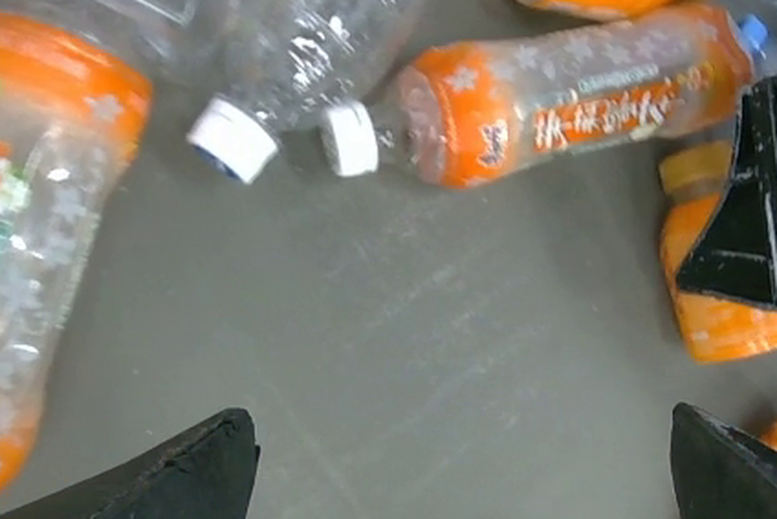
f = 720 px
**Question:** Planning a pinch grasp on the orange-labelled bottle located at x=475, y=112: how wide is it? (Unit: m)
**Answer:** 0.054

